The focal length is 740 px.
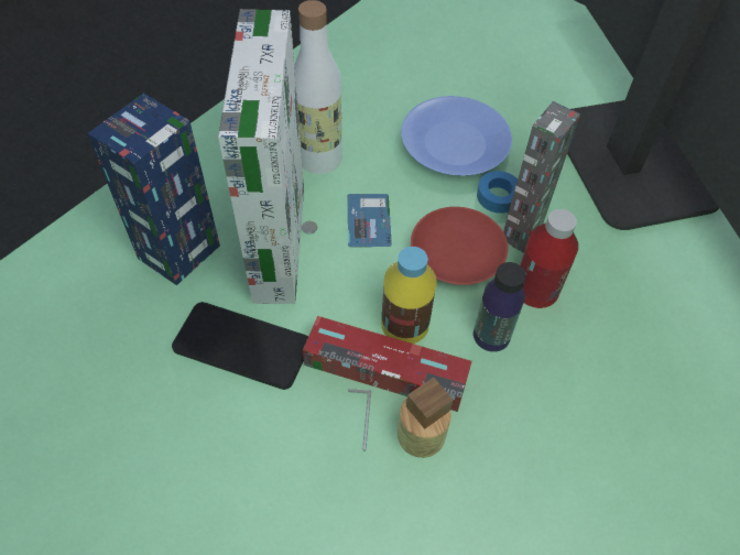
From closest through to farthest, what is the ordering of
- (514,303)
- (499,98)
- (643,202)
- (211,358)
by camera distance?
(514,303) → (211,358) → (643,202) → (499,98)

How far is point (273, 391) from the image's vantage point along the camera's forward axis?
0.80 meters

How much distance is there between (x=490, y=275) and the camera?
0.86 meters

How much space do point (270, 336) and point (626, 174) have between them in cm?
51.9

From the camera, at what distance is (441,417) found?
726mm

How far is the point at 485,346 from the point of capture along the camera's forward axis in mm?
826

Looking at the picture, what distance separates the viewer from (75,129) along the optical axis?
6.169ft

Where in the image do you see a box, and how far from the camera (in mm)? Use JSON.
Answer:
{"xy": [264, 153], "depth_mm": 657}

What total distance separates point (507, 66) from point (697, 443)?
61.7 cm

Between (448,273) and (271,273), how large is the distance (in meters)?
0.22

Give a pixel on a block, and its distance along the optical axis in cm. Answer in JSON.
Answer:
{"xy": [428, 403], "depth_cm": 70.5}

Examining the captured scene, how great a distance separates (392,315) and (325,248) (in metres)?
0.16

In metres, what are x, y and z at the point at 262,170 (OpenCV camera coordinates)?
(-0.097, -0.098, 0.675)

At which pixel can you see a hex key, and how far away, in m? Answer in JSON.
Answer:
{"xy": [367, 414], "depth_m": 0.782}

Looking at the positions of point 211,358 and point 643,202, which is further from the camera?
point 643,202

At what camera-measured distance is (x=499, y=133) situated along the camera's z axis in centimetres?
100.9

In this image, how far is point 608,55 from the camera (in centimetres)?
113.2

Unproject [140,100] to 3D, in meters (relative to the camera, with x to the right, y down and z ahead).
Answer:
(-0.230, -0.178, 0.751)

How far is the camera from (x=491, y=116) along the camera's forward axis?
1.02 m
